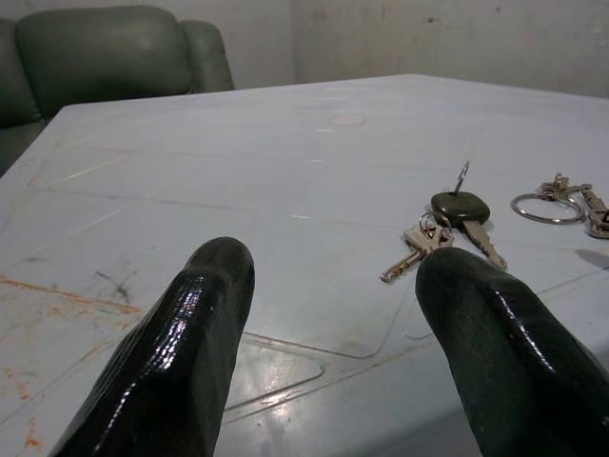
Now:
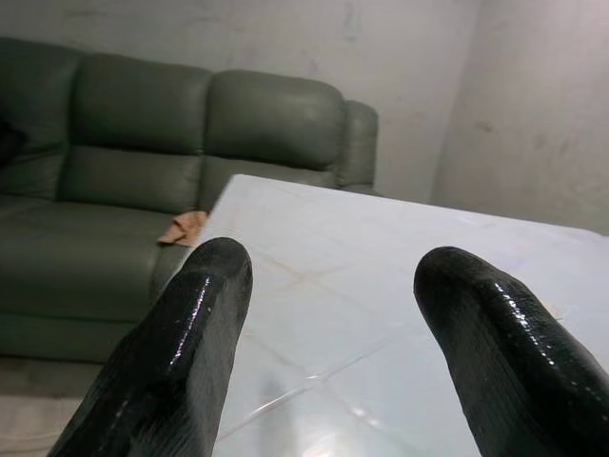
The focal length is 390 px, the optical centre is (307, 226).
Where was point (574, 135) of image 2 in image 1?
out of view
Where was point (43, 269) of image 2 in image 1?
out of view
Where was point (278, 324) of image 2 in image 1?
[117, 184]
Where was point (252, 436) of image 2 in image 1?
[91, 242]
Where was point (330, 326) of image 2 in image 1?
[168, 173]
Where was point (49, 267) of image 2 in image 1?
out of view
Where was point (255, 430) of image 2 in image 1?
[94, 239]
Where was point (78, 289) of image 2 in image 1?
out of view
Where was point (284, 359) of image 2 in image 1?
[122, 200]
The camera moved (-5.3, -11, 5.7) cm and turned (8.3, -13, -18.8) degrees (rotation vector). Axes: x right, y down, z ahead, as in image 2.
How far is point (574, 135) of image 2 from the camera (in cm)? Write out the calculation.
Match in image 1: out of view, so can't triangulate
Depth ≈ 102.1 cm
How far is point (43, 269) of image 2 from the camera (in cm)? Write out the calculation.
Match in image 1: out of view, so can't triangulate
Depth ≈ 94.0 cm
